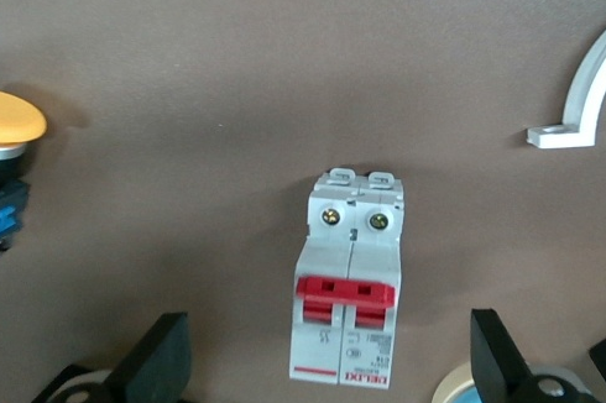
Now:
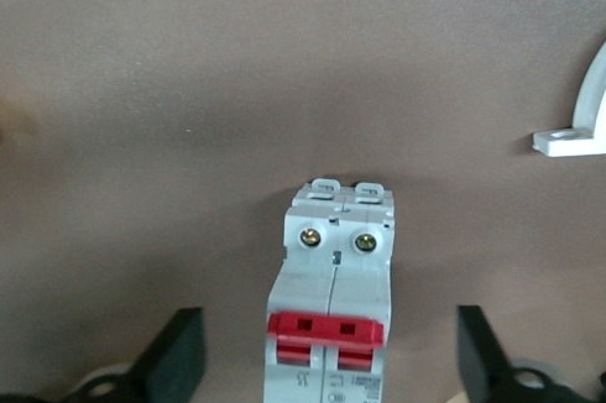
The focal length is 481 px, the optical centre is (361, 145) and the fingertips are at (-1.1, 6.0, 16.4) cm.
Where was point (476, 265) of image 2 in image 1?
[477, 247]
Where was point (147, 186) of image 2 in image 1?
[183, 174]
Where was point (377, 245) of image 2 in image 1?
[389, 223]
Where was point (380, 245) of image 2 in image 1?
[391, 224]
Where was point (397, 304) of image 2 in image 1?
[406, 281]
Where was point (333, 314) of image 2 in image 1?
[352, 279]
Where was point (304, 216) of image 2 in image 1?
[326, 198]
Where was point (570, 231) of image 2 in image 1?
[561, 217]
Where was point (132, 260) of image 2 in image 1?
[169, 241]
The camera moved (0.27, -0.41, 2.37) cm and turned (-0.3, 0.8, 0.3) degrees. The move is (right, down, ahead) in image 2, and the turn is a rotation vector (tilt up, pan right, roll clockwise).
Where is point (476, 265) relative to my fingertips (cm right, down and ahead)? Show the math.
Match in image 1: (477, 247)
Lens distortion: small
Without the rotation = (477, 247) rotated by (0.3, -0.8, -0.3) degrees = (470, 243)
Parallax in y = 243 − 265 = -22 px
Pixels from centre = 243 − 145 = 98 px
Depth = (focal length × move down − pixels from centre × move ahead) / parallax = (481 × (-0.41) − 98 × 2.37) / (-22) = (-197.21 − 232.26) / (-22) = -429.47 / (-22) = 19.5 cm
Right of the camera = (x − centre x) × depth / focal length = (476 − 361) × 19.5 / 481 = 4.7 cm
Down from the camera = (y − centre y) × depth / focal length = (265 − 145) × 19.5 / 481 = 4.9 cm
From the fingertips = (right, down, depth) − fingertips = (4.7, 4.9, 19.5) − (-1.1, 6.0, 16.4) = (5.8, -1.1, 3.1) cm
Would closing now pinch that exact spot? no
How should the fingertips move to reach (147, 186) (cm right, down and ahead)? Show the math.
Match in image 1: (183, 174)
Lens distortion: small
Without the rotation = (183, 174) rotated by (0.3, -0.8, -0.3) degrees = (176, 173)
Parallax in x = 176 − 147 = 29 px
Pixels from centre = 176 − 361 = -185 px
Depth = (focal length × move right − pixels from centre × move ahead) / parallax = (481 × 0.27 − (-185) × 2.37) / 29 = (129.87 − (-438.45)) / 29 = 568.32 / 29 = 19.6 cm
Right of the camera = (x − centre x) × depth / focal length = (147 − 361) × 19.6 / 481 = -8.7 cm
Down from the camera = (y − centre y) × depth / focal length = (186 − 145) × 19.6 / 481 = 1.7 cm
From the fingertips = (right, down, depth) − fingertips = (-8.7, 1.7, 19.6) − (-1.1, 6.0, 16.4) = (-7.6, -4.3, 3.2) cm
Would closing now pinch that exact spot? no
